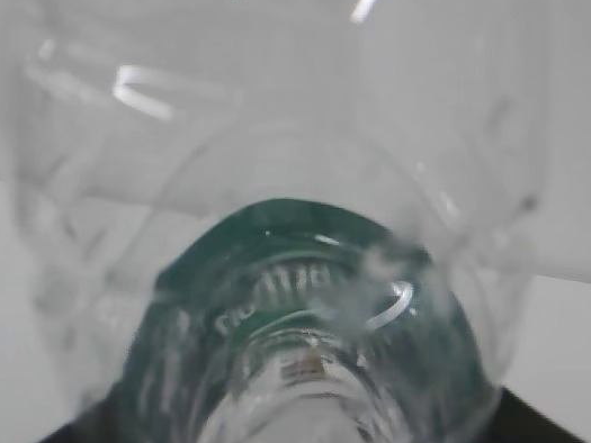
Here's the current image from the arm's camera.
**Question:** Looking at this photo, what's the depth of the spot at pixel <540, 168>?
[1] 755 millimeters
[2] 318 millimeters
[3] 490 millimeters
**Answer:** 3

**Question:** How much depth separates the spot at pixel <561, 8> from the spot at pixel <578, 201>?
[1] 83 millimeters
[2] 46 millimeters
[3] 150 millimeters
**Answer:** 1

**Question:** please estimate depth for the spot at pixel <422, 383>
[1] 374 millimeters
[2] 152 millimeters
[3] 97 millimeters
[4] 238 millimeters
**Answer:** 3

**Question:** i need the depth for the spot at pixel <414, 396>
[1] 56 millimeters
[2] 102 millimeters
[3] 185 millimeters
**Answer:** 2

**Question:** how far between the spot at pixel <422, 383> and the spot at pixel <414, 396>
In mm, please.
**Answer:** 6 millimeters

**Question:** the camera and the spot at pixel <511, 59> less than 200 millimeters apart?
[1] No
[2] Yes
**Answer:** 1

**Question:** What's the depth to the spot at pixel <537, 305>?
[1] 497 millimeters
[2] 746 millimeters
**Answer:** 1

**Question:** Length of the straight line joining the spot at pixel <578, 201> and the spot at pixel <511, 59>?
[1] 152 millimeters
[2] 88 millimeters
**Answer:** 1

